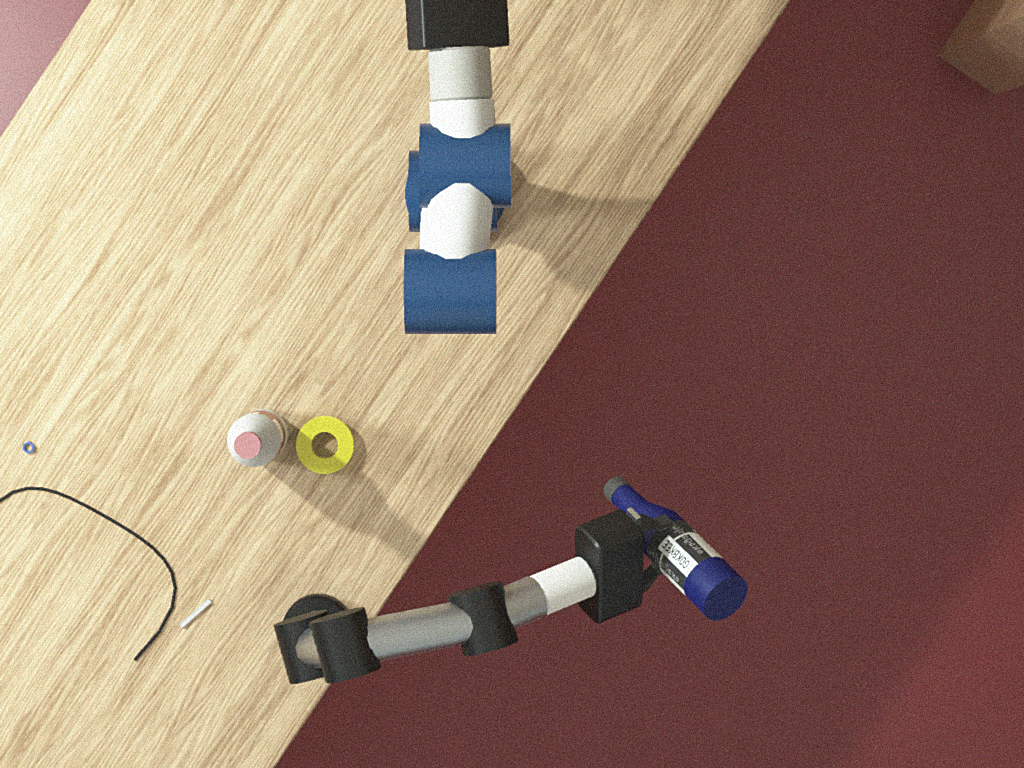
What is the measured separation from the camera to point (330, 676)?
3.67 meters

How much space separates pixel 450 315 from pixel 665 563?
0.43m

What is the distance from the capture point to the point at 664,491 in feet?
15.11

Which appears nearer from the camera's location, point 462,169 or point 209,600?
point 462,169

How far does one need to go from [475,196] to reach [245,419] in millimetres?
422

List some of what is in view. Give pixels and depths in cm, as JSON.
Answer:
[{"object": "bottle", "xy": [257, 437], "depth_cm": 372.6}]

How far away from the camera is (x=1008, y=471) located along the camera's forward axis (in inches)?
181.31

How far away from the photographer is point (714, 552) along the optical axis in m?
3.78

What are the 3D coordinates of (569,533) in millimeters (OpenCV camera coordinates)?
(79, 206, 4609)

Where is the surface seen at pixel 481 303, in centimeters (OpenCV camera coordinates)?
(-3.2, -8.5, 355.2)

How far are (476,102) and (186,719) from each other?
871mm

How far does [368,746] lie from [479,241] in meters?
1.24

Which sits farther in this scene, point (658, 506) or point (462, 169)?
point (658, 506)

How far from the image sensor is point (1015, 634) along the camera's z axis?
4.61m

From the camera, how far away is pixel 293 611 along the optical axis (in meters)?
3.93

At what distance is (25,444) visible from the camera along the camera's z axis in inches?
155.56

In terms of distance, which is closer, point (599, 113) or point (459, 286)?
point (459, 286)

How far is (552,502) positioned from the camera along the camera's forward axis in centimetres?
460.7
